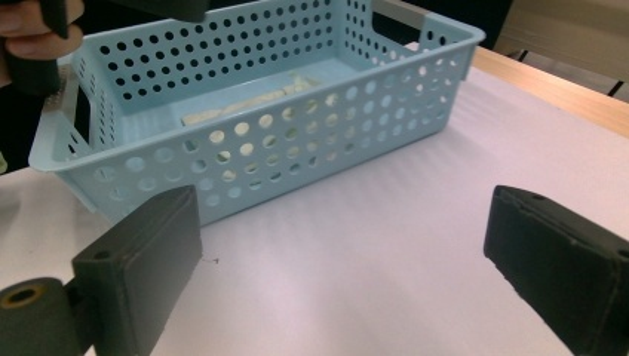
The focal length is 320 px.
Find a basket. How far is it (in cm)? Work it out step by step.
Location: (297, 141)
Endpoints: (29, 153), (469, 65)
Apparent span = sqrt((469 - 29)^2 + (153 - 65)^2) = 449 px
True span: about 28.2 cm
Depth = focal length * true span / apparent span = 320 * 28.2 / 449 = 20.1 cm
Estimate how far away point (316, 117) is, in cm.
20.5
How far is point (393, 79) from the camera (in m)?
0.215
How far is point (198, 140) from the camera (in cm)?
17.4
